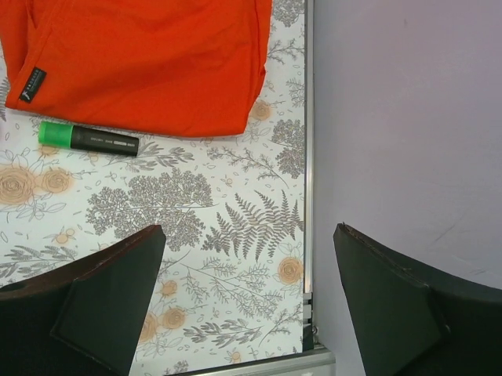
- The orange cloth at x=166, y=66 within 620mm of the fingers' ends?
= yes
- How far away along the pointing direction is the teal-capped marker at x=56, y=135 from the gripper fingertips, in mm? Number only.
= 186
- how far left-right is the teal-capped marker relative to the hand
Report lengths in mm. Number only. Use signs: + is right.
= -218
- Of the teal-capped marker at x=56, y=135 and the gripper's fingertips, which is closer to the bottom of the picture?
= the gripper's fingertips
